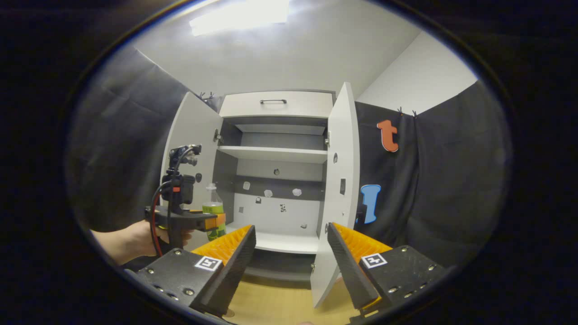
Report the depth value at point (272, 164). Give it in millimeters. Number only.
833
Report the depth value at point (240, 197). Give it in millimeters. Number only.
817
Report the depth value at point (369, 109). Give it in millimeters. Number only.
941
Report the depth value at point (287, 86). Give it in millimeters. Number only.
2251
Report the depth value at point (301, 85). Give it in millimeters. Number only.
2224
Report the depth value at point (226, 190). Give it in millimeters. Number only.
702
